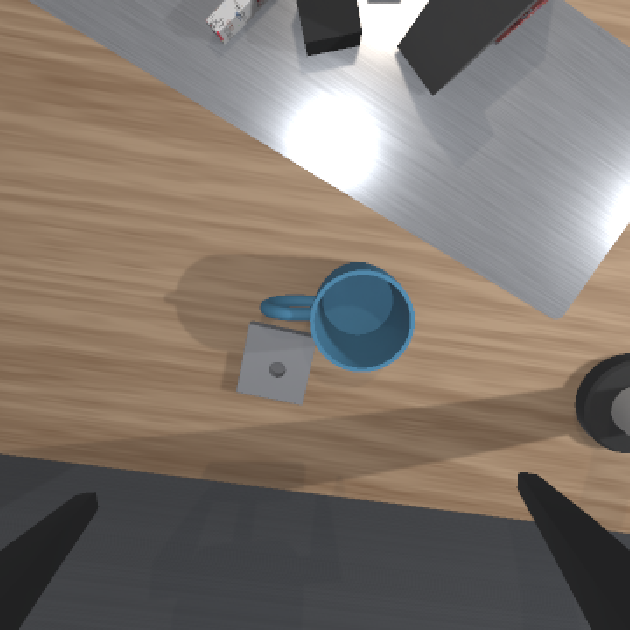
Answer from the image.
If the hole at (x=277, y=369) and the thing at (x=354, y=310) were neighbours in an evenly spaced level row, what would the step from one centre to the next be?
approximately 9 centimeters
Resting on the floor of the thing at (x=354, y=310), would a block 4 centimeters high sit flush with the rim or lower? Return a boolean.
true
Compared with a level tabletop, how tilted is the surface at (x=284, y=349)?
approximately 0°
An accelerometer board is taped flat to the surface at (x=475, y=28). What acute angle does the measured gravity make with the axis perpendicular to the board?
approximately 75°
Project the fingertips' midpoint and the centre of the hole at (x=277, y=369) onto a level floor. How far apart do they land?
approximately 9 centimeters
